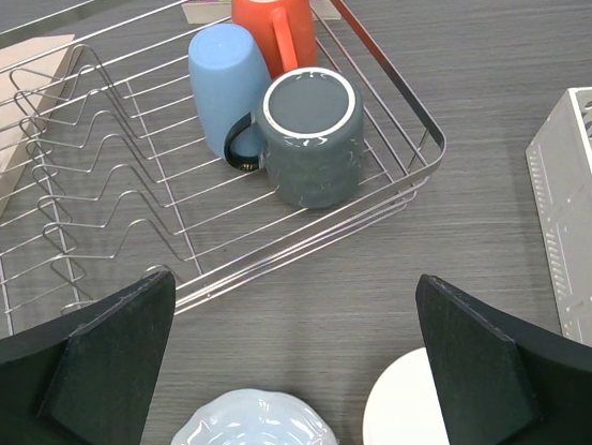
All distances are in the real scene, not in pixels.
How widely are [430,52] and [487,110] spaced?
9.9cm

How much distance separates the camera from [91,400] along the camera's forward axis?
91 mm

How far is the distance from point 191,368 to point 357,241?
18.7 centimetres

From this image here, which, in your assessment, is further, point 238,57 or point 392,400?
point 238,57

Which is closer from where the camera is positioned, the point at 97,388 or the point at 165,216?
the point at 97,388

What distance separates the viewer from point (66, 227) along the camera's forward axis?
0.440 metres

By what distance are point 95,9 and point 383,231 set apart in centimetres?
34.5

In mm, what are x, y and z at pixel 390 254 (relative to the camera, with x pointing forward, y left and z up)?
(383, -86, -30)

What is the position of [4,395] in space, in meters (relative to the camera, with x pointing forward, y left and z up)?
(0.065, 0.046, -0.027)

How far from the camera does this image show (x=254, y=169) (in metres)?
0.402

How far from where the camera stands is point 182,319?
1.252 ft

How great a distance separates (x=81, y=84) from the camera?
525mm

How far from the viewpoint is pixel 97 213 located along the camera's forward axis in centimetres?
44.1

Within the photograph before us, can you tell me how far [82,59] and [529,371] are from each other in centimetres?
61.3

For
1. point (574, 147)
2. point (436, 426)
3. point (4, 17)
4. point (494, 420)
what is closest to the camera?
point (494, 420)

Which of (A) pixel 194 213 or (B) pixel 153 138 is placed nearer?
(A) pixel 194 213

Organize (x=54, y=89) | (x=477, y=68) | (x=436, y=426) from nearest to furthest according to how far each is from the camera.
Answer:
1. (x=436, y=426)
2. (x=477, y=68)
3. (x=54, y=89)

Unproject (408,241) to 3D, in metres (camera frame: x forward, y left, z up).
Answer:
(0.385, -0.104, -0.018)

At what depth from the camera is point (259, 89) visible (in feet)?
1.144

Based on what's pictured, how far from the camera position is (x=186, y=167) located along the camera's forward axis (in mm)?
451

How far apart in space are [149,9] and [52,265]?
362 millimetres

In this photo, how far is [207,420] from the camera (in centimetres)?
32.4
